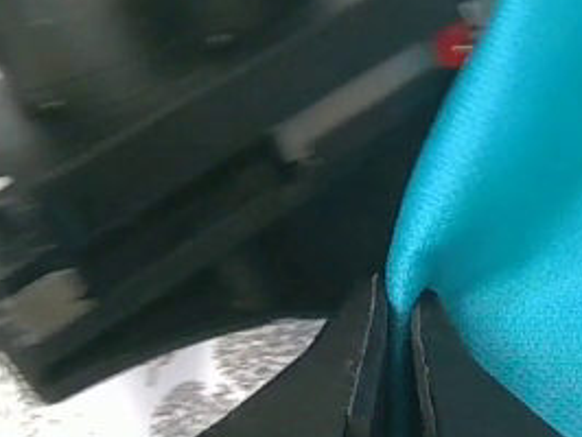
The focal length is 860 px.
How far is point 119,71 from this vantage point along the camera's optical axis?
0.402 feet

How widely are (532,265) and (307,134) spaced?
56 mm

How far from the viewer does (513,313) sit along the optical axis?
0.511 ft

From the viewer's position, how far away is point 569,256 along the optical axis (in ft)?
0.52

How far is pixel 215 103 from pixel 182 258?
0.02m

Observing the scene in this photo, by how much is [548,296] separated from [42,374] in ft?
0.29

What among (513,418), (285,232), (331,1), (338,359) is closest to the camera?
(513,418)

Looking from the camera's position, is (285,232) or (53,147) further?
(285,232)

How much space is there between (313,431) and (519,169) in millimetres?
80

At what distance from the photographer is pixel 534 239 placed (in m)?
0.16

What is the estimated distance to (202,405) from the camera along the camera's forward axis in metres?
0.24

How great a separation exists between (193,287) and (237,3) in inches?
1.73

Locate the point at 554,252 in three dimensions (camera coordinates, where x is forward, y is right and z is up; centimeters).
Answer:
(15.8, 5.0, -0.6)

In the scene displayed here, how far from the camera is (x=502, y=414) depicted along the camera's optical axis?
8.7 centimetres

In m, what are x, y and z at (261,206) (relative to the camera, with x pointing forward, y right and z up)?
(0.129, -0.004, 0.002)

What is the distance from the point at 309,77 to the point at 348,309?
34 mm

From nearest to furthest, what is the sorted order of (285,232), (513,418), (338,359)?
(513,418), (338,359), (285,232)

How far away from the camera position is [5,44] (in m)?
0.13

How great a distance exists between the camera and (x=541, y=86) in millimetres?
144

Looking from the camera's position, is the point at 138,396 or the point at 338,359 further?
the point at 138,396

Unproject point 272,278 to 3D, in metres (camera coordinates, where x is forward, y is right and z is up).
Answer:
(0.144, -0.003, -0.010)

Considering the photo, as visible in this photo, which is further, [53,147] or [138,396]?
[138,396]

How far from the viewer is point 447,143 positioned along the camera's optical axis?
0.461 feet
